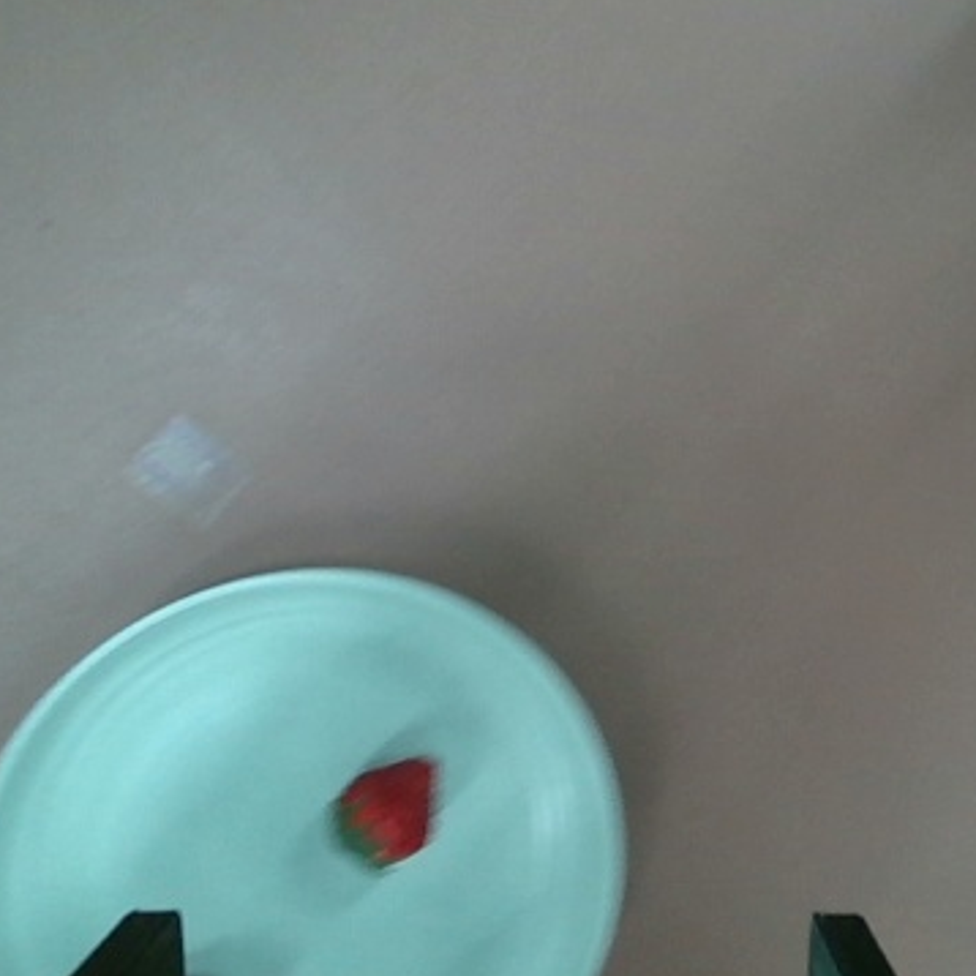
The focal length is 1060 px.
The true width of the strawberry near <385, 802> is 3.1cm.
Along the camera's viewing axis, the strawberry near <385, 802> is 33.4cm out.
